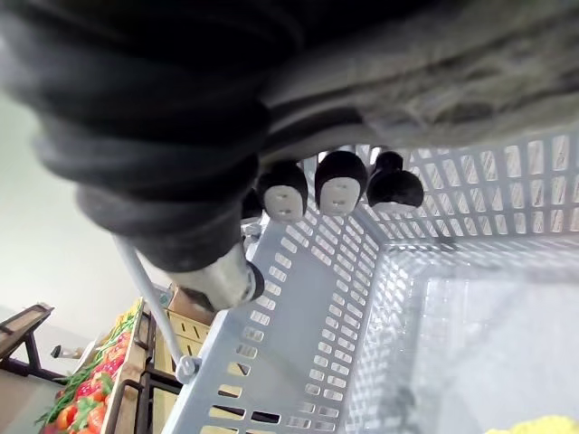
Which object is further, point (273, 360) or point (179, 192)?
point (273, 360)

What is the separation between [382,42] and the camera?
0.188 feet

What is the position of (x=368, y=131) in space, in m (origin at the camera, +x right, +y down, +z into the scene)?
(0.025, -0.027, 0.078)

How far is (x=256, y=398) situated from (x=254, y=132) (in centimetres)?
20.6

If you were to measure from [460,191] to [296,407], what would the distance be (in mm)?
236

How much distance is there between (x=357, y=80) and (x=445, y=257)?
0.993ft

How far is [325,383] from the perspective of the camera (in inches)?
10.29

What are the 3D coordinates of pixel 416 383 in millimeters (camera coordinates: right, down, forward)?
(134, 158, 274)

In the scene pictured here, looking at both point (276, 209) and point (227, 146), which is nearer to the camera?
point (227, 146)

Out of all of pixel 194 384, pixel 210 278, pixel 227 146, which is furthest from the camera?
pixel 194 384

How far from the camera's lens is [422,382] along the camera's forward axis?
0.892 feet

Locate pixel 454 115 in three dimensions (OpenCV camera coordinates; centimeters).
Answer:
(4.3, -2.8, 6.9)

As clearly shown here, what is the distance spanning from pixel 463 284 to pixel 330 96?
0.291 metres

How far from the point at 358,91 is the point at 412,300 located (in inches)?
11.61

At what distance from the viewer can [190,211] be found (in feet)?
0.203

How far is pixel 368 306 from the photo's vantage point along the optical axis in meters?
0.324

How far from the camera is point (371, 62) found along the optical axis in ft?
0.200

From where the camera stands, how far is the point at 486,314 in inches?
10.08

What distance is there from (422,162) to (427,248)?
135 millimetres

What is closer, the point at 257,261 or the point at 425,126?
the point at 425,126

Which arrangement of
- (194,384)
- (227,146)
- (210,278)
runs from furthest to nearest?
(194,384) > (210,278) > (227,146)

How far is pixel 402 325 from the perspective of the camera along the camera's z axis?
29.9 centimetres

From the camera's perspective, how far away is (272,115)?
0.072m
